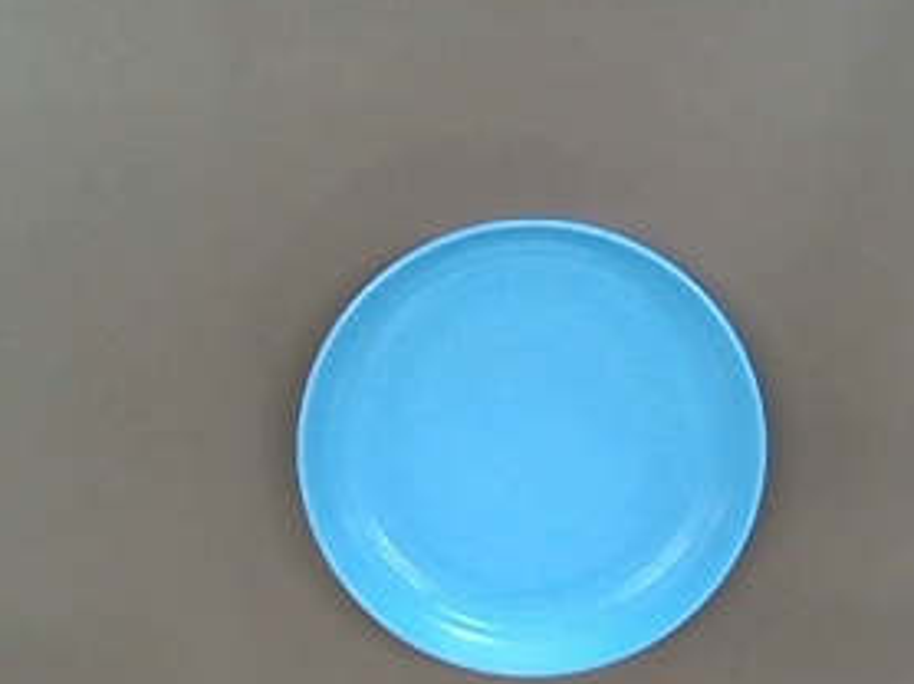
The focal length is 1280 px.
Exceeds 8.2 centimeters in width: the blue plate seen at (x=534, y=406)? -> yep
